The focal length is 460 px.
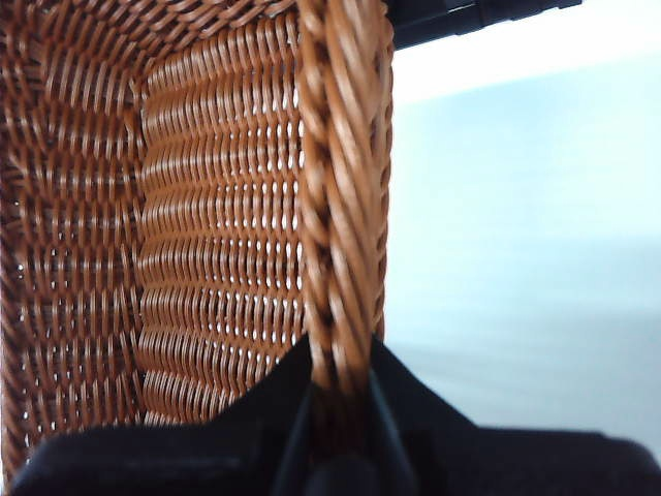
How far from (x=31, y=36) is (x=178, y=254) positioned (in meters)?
0.120

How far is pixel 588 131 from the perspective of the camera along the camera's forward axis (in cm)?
30.8

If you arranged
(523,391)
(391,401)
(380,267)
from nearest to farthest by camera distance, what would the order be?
(391,401) → (380,267) → (523,391)

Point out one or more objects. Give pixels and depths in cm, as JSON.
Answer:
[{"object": "table", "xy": [528, 258], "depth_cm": 29.4}, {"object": "basket", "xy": [207, 237], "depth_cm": 20.9}]

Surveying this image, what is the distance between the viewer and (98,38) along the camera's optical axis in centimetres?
22.0

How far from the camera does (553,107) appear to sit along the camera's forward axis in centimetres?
33.0

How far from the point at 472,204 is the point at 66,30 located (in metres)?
0.260

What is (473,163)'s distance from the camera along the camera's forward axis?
34.6 cm

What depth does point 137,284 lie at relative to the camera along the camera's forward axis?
9.62 inches

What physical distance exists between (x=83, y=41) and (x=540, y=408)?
299 mm

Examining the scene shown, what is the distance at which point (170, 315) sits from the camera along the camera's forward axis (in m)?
0.223

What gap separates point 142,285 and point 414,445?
20.9 cm

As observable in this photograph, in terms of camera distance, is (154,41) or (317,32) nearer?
(317,32)

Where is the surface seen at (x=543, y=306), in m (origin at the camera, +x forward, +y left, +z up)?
(0.278, -0.122, -0.036)

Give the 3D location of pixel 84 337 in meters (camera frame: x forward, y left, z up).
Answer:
(0.228, 0.124, -0.044)

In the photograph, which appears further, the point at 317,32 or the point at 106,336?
the point at 106,336

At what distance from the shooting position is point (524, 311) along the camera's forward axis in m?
0.282

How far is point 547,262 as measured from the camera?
0.941 ft
